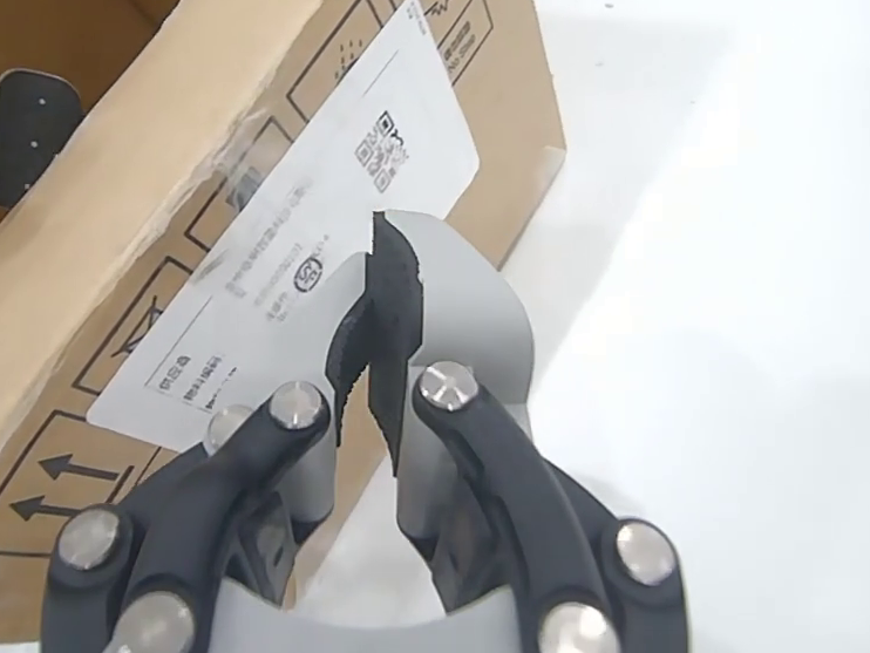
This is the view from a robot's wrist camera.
Roughly how long would you say the white label is?
A. 12.9 centimetres
B. 19.7 centimetres
=> A
Say the depth of the white label.
A. 7.5 centimetres
B. 14.9 centimetres
C. 29.4 centimetres
=> B
